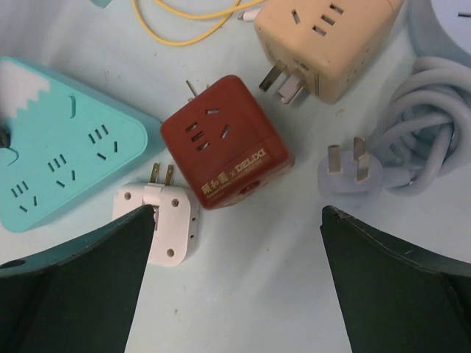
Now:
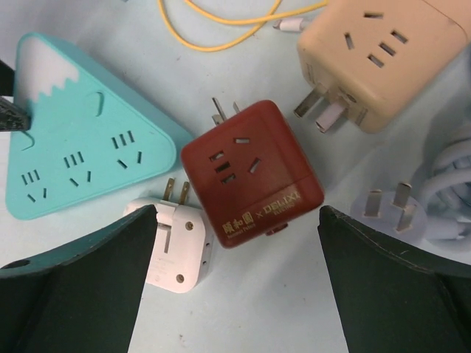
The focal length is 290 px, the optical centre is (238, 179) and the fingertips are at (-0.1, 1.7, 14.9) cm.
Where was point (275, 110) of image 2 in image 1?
[239, 83]
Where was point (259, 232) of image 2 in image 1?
[234, 190]
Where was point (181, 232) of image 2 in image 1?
[168, 210]
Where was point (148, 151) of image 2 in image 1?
[123, 139]
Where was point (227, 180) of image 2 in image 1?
[202, 147]
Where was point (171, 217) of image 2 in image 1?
[158, 197]
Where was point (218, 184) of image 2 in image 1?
[194, 152]
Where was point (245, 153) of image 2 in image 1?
[216, 122]
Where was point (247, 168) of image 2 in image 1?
[219, 134]
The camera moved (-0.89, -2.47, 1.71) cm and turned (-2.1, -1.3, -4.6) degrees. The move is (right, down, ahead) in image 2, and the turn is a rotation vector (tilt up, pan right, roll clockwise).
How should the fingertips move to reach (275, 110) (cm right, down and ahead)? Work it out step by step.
Same point in image 1: (239, 83)
Lens distortion: small
Corrected for the turn = (239, 83) rotated by (2.1, 1.3, 4.6) degrees = (254, 72)
Shift in y = 72 - 110 = -38 px
Pixels from centre = 72 - 179 = -107 px
Depth = (focal length * move down - pixels from centre * move ahead) / shift = (290 * (-2.47) - (-107) * 1.71) / (-38) = (-716.3 - (-182.97)) / (-38) = -533.33 / (-38) = 14.0 cm
Right of the camera = (x - centre x) * depth / focal length = (275 - 238) * 14.0 / 290 = 1.8 cm
Down from the camera = (y - centre y) * depth / focal length = (110 - 179) * 14.0 / 290 = -3.3 cm
From the fingertips = (right, down, depth) - fingertips = (1.8, -3.3, 14.0) - (-0.1, 1.7, 14.9) = (1.9, -5.0, -0.9) cm
If I closed now, would that point be between the fingertips? no
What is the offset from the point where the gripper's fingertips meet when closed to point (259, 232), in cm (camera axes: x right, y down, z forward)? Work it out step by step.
Same point in image 1: (234, 190)
Lens distortion: small
Corrected for the turn = (234, 190) rotated by (2.1, 1.3, 4.6) degrees = (240, 179)
Shift in y = 179 - 232 = -53 px
Pixels from centre = 179 - 179 = 0 px
Depth = (focal length * move down - pixels from centre * move ahead) / shift = (290 * (-2.47) - 0 * 1.71) / (-53) = (-716.3 - 0) / (-53) = -716.3 / (-53) = 13.5 cm
Right of the camera = (x - centre x) * depth / focal length = (259 - 238) * 13.5 / 290 = 1.0 cm
Down from the camera = (y - centre y) * depth / focal length = (232 - 179) * 13.5 / 290 = 2.5 cm
From the fingertips = (right, down, depth) - fingertips = (1.0, 2.5, 13.5) - (-0.1, 1.7, 14.9) = (1.1, 0.8, -1.4) cm
If I closed now, would that point be between the fingertips? yes
